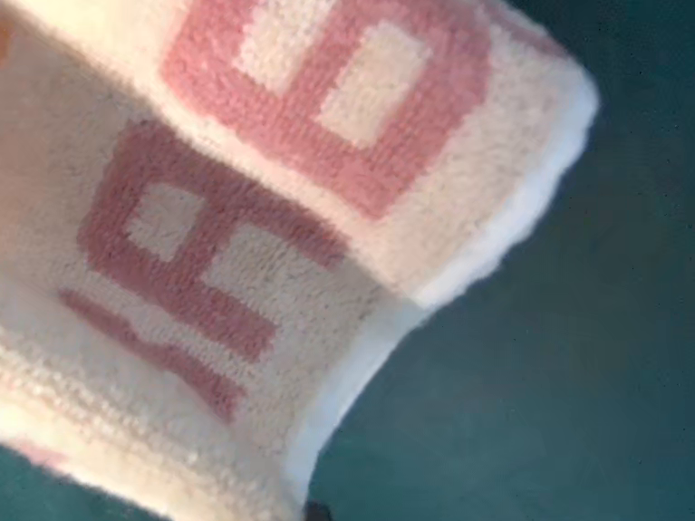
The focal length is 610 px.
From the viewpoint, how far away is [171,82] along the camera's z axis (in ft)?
0.300

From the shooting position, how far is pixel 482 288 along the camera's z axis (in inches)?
5.34

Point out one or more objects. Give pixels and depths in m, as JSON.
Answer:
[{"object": "towel", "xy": [40, 80], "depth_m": 0.092}]

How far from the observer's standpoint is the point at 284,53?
3.50 inches

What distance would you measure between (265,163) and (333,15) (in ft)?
0.079

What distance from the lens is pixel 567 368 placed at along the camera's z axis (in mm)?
147

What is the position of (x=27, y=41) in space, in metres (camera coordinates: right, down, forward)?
(-0.052, -0.034, 0.090)

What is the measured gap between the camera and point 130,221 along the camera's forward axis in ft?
0.331

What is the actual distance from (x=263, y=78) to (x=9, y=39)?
43mm

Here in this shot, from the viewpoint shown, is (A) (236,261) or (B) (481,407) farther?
(B) (481,407)

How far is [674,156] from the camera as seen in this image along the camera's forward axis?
0.406ft

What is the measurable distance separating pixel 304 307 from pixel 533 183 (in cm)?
4.2

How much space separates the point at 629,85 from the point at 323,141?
0.059m

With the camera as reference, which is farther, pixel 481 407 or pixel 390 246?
pixel 481 407

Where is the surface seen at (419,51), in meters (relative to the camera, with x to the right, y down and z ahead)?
(0.010, -0.029, 0.090)

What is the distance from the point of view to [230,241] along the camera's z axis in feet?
0.341

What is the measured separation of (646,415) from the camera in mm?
154
